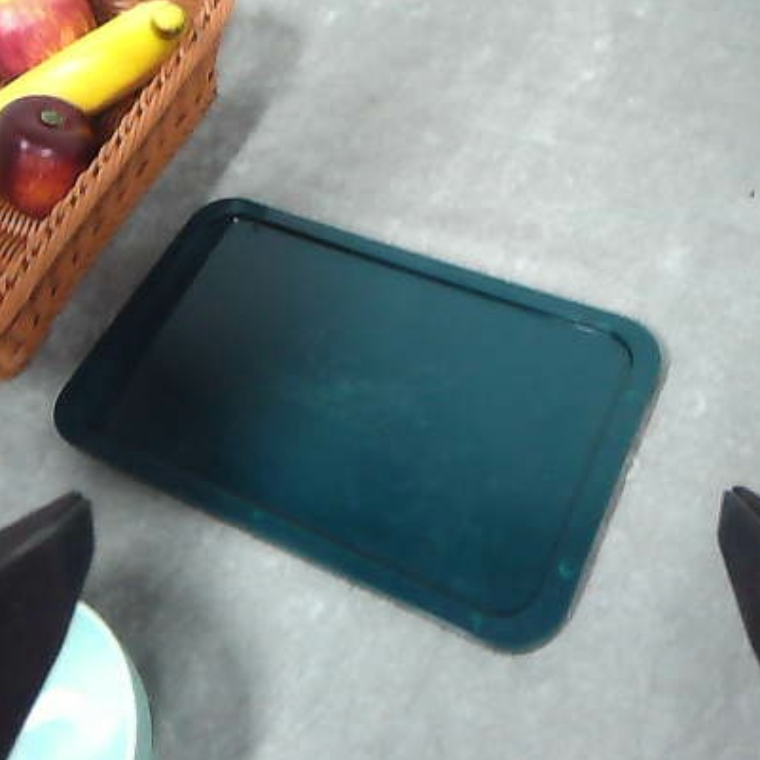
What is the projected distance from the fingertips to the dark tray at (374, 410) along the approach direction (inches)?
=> Around 10.1 in
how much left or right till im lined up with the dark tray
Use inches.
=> 0.6 in to the left
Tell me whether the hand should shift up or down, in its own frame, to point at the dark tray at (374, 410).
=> Down
